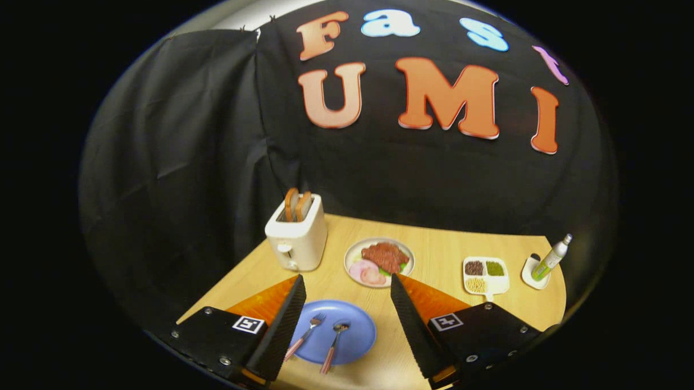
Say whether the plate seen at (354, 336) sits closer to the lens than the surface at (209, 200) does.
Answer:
yes
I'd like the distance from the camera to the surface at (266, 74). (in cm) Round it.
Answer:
Estimated at 68 centimeters.
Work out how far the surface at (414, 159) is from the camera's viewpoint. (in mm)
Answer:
Somewhere near 652 millimeters.
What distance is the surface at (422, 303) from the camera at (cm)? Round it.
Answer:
Maybe 9 centimeters.
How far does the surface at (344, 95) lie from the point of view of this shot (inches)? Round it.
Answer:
Somewhere near 25 inches.
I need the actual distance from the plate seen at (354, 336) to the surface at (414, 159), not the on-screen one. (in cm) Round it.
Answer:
Just about 65 centimeters.
